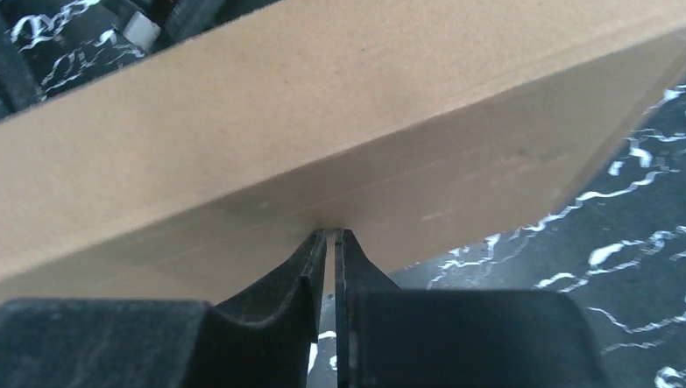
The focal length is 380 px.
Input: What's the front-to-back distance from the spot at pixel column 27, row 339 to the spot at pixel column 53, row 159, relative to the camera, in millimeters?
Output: 79 millimeters
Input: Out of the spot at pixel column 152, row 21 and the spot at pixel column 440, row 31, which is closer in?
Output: The spot at pixel column 440, row 31
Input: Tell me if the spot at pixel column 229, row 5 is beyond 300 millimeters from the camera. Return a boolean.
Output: False
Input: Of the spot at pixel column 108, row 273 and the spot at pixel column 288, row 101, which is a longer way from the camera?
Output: The spot at pixel column 108, row 273
